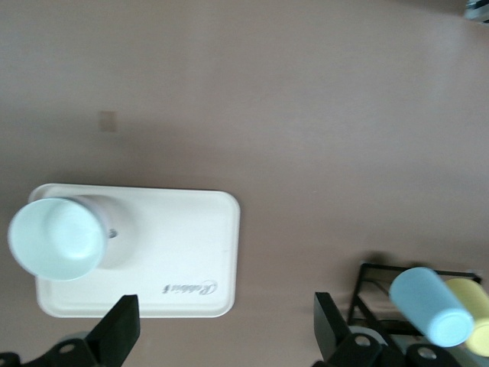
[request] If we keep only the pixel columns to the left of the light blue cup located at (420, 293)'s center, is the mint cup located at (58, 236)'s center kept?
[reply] Yes
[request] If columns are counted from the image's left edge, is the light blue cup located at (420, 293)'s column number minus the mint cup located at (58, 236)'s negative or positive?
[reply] Positive
